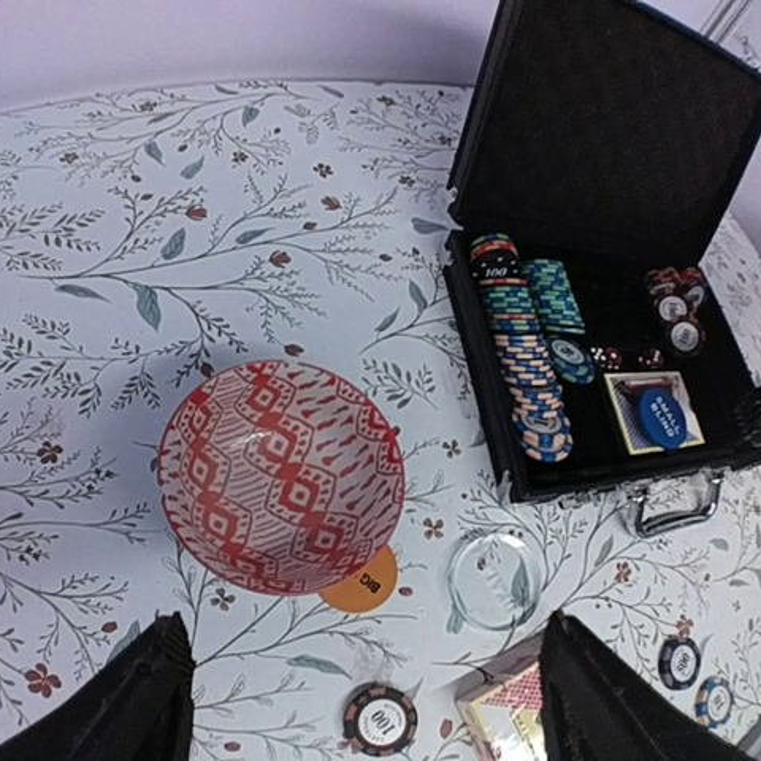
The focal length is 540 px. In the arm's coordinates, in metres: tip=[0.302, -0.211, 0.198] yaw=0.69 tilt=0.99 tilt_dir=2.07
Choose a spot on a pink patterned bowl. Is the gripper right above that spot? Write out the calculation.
Pink patterned bowl: pixel (282, 468)
Where the gripper would land: (264, 647)
Offset right in the image ≈ 0.004 m
Offset up in the image ≈ 0.098 m
Image right, in the arm's axes = (cos(yaw), sin(yaw)) = (cos(0.69), sin(0.69)) = (0.771, 0.637)
Image up, in the arm's axes = (-sin(yaw), cos(yaw)) = (-0.637, 0.771)
Move = offset right × image right + offset up × image up = 0.004 × (0.771, 0.637) + 0.098 × (-0.637, 0.771) = (-0.059, 0.078) m
Goal = tip + move = (0.302, -0.211) + (-0.059, 0.078) = (0.243, -0.133) m
Distance to move = √((-0.059)² + 0.078²) = 0.098 m
Lined up (within 0.02 m)? 0.098 ≥ 0.02, so no
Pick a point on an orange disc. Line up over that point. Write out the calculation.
Orange disc: pixel (363, 590)
Where the gripper would land: (264, 647)
Offset right in the image ≈ 0.052 m
Offset up in the image ≈ 0.033 m
Image right, in the arm's axes = (cos(yaw), sin(yaw)) = (cos(0.69), sin(0.69)) = (0.771, 0.637)
Image up, in the arm's axes = (-sin(yaw), cos(yaw)) = (-0.637, 0.771)
Move = offset right × image right + offset up × image up = 0.052 × (0.771, 0.637) + 0.033 × (-0.637, 0.771) = (0.019, 0.059) m
Goal = tip + move = (0.302, -0.211) + (0.019, 0.059) = (0.321, -0.152) m
Distance to move = √(0.019² + 0.059²) = 0.062 m
Lined up to begin with (within 0.02 m)? 0.062 ≥ 0.02, so no
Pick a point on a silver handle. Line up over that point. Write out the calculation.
Silver handle: pixel (646, 527)
Where the gripper would land: (264, 647)
Offset right in the image ≈ 0.264 m
Offset up in the image ≈ 0.072 m
Image right, in the arm's axes = (cos(yaw), sin(yaw)) = (cos(0.69), sin(0.69)) = (0.771, 0.637)
Image up, in the arm's axes = (-sin(yaw), cos(yaw)) = (-0.637, 0.771)
Move = offset right × image right + offset up × image up = 0.264 × (0.771, 0.637) + 0.072 × (-0.637, 0.771) = (0.158, 0.224) m
Goal = tip + move = (0.302, -0.211) + (0.158, 0.224) = (0.460, 0.013) m
Distance to move = √(0.158² + 0.224²) = 0.274 m
Lined up to begin with (within 0.02 m)? 0.274 ≥ 0.02, so no
